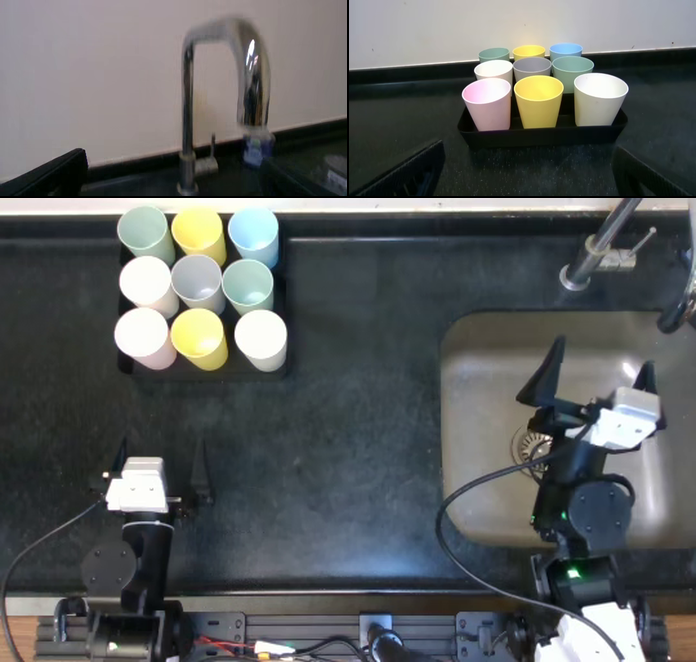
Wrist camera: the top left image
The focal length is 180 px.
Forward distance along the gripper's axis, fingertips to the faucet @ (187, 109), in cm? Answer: 26 cm
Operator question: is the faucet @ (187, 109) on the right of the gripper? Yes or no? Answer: Yes
